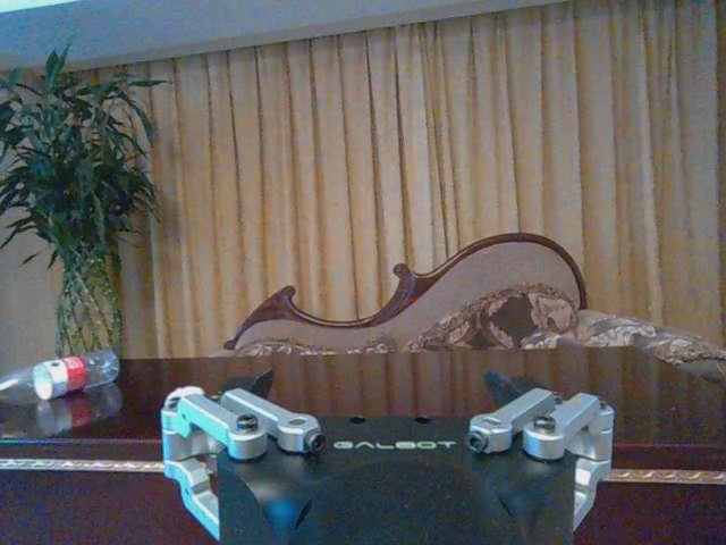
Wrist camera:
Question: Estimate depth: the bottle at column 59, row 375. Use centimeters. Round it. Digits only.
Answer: 74

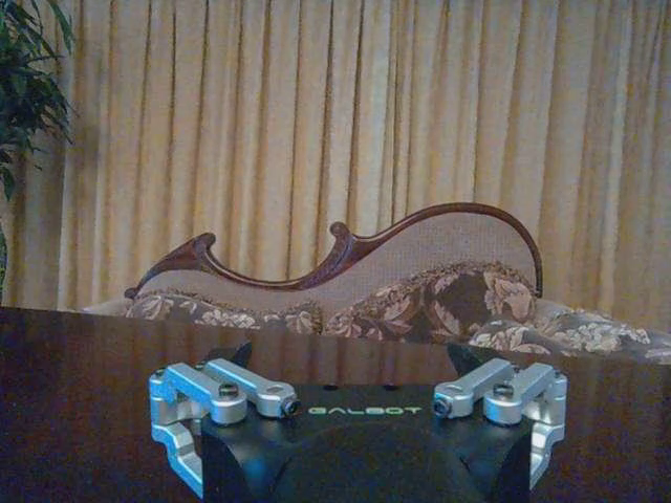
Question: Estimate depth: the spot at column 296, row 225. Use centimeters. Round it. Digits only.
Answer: 222

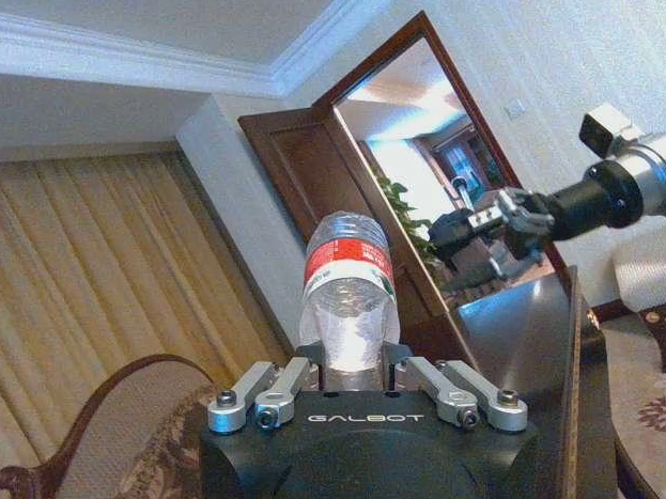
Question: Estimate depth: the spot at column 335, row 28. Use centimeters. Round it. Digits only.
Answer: 274

